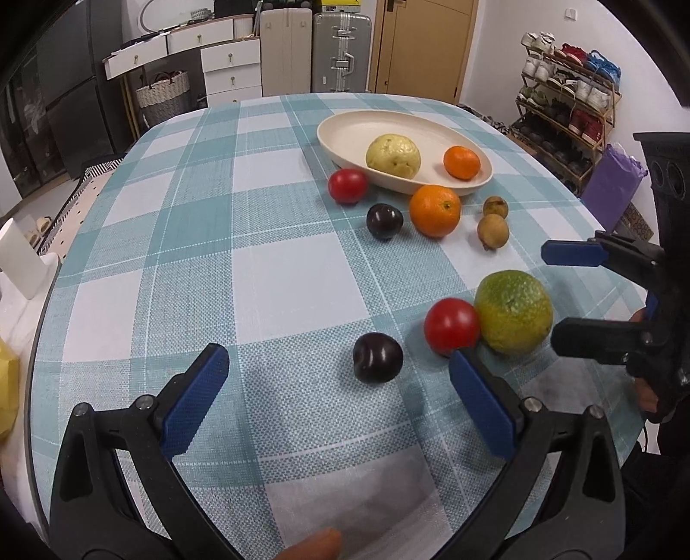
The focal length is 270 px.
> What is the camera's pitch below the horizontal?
approx. 53°
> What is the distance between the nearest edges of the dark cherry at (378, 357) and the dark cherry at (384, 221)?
approx. 3.1 inches
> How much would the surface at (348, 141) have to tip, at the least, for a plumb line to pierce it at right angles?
approx. 11°
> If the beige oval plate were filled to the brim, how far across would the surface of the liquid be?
approx. 7.6 inches
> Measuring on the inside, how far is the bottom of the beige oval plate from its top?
approx. 1.0 inches
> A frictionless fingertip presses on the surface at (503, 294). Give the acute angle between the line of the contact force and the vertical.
approx. 43°
